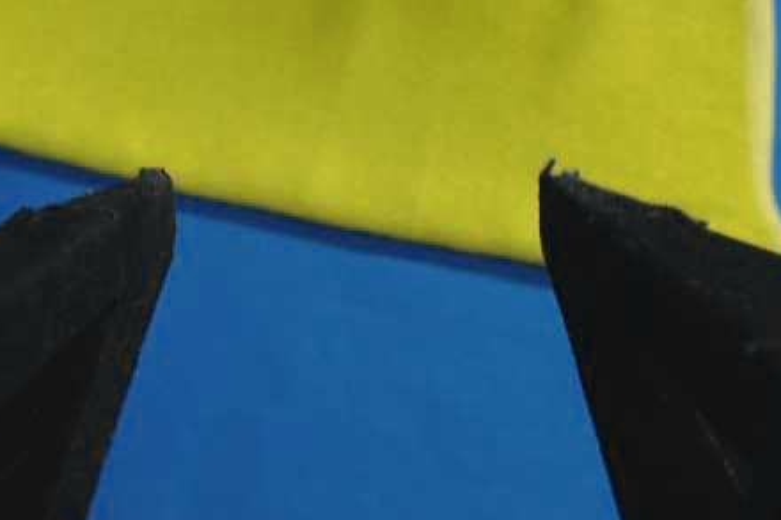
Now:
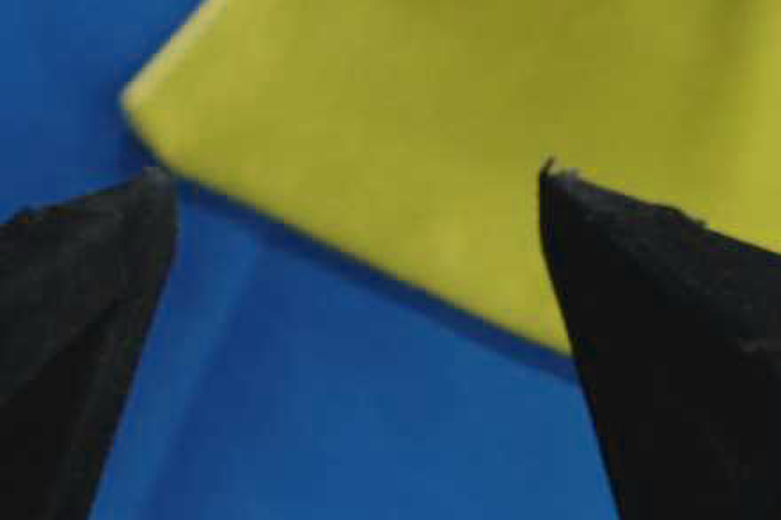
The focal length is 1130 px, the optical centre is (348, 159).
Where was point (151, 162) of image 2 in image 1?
out of view
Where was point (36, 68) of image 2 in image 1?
out of view
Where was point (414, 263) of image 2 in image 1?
[110, 158]
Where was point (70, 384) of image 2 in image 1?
on the gripper
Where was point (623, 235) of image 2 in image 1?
on the gripper
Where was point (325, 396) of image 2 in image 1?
hidden
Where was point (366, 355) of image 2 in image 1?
hidden
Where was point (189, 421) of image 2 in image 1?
out of view
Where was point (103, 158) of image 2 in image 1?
out of view
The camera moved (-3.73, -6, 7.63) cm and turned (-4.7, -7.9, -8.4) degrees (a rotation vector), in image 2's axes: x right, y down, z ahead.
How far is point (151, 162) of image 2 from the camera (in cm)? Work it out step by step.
In image 1: out of view, so can't triangulate
Depth ≈ 28.4 cm
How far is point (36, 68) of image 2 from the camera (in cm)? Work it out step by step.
In image 1: out of view, so can't triangulate
Depth ≈ 29.6 cm
